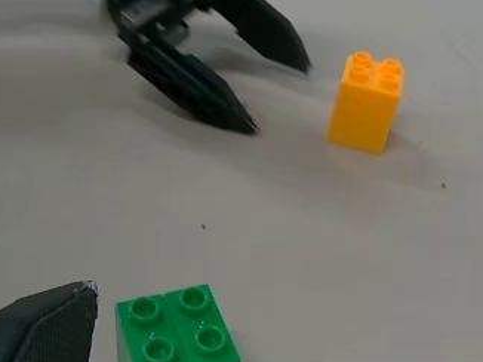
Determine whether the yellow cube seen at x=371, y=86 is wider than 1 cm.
Yes

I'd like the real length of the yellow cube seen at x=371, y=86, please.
4.4 cm

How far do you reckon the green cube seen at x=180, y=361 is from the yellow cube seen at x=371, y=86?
18.3 cm

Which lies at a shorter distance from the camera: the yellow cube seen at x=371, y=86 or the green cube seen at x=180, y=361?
The green cube

